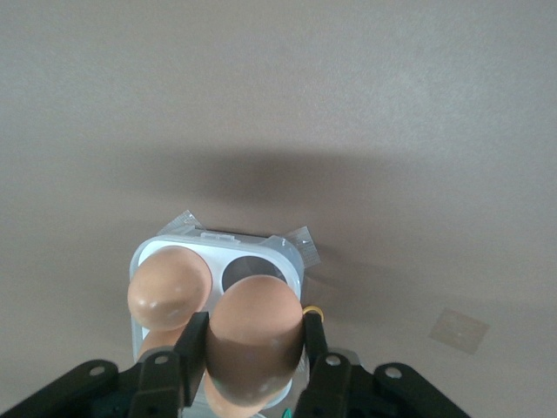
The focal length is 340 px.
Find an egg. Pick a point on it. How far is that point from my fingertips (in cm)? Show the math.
Where the fingertips would meet: pixel (258, 333), depth: about 16.4 cm
Egg: pixel (171, 283), depth: about 17.6 cm
Ahead = object depth - fingertip depth = 17.6 - 16.4 = 1.2 cm
Right of the fingertips: about -4.7 cm
Down from the fingertips: about -2.1 cm
Total distance = sqrt(ahead^2 + right^2 + down^2) = sqrt(1.2^2 + (-4.7)^2 + (-2.1)^2) = 5.3 cm
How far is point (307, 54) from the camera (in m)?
0.19
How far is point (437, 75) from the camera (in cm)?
18.0
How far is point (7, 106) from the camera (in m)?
0.23
